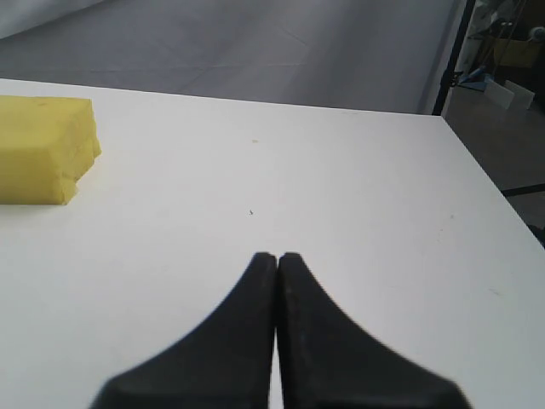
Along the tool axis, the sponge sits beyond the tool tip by 0.271 meters.
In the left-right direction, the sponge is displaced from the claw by 0.204 meters left.
